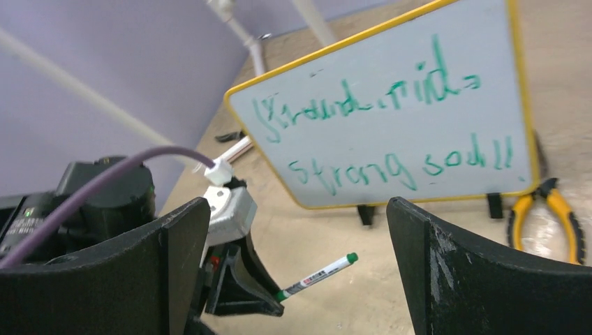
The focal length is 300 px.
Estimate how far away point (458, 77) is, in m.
0.252
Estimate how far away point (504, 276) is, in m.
0.066
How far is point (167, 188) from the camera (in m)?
0.793
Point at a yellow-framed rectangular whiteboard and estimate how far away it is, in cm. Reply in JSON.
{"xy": [387, 118], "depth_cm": 30.4}
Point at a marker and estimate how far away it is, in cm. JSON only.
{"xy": [331, 269], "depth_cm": 30.5}
